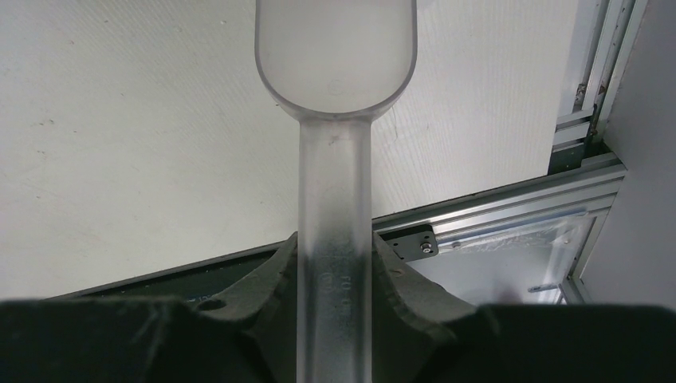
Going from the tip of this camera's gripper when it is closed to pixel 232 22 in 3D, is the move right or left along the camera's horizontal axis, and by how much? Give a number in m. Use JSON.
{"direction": "left", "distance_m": 0.068}

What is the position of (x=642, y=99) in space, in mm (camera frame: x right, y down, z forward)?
(279, -88, 313)

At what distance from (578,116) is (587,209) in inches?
5.93

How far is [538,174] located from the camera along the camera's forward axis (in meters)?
0.355

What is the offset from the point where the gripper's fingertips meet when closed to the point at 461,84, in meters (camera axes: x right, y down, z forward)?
(0.097, -0.104, 0.119)

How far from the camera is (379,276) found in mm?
94

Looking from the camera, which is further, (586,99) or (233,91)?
(586,99)

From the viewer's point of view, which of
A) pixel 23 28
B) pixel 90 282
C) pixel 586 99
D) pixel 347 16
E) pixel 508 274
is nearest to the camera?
pixel 347 16

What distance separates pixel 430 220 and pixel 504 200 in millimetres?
85

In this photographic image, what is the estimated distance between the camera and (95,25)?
220 mm

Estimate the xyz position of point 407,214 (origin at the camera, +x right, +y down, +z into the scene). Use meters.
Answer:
(0.081, 0.023, 0.404)

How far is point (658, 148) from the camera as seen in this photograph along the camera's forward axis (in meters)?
0.313

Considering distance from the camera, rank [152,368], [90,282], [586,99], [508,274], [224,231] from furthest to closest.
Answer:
[508,274] > [90,282] > [224,231] > [586,99] > [152,368]

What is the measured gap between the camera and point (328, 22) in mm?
108

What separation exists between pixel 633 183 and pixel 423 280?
0.401m

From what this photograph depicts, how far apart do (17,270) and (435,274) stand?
0.573 m

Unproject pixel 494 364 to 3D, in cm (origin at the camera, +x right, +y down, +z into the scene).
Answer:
(1.4, 1.6, 3.1)

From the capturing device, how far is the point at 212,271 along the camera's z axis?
18.88 inches

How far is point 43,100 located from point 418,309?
0.321 metres

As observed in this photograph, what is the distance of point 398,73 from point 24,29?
0.838 ft

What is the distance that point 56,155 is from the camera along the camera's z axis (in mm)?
301

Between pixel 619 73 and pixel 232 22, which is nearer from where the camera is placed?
pixel 232 22

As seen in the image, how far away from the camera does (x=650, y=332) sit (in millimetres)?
32

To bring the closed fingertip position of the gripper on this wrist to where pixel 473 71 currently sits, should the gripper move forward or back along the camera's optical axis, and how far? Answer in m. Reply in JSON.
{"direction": "forward", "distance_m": 0.111}

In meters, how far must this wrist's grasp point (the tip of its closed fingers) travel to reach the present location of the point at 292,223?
0.256

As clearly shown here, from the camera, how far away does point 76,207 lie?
35.6cm

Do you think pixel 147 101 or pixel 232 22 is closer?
pixel 232 22
